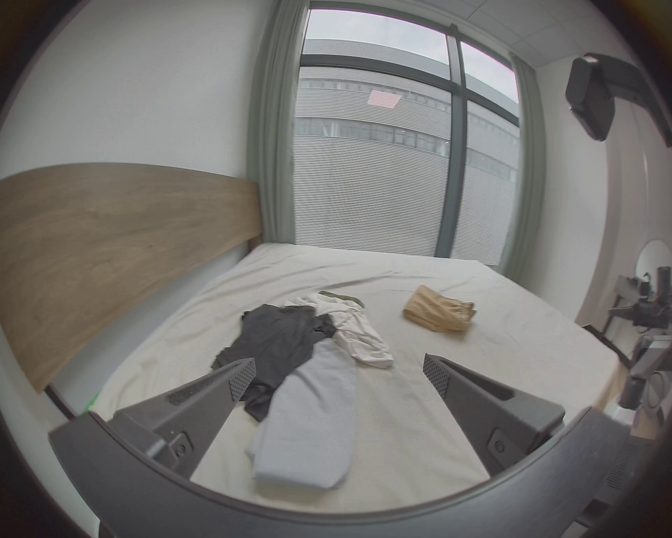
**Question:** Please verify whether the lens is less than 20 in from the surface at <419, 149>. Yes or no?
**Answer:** no

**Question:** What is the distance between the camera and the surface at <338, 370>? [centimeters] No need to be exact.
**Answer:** 38 cm

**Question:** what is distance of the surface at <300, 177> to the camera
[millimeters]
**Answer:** 1371 mm

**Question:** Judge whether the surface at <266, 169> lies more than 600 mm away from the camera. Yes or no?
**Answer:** yes

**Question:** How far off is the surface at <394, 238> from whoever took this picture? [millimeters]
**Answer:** 1560 mm

